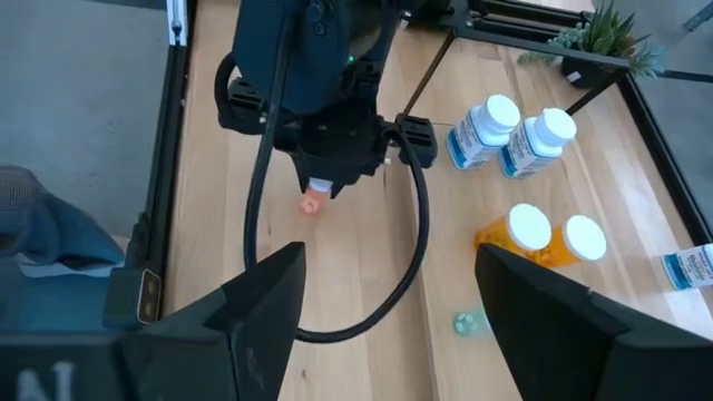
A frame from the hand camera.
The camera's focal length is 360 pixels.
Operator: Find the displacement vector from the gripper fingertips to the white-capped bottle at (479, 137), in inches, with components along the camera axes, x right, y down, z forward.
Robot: [4.8, -3.3, 10.6]
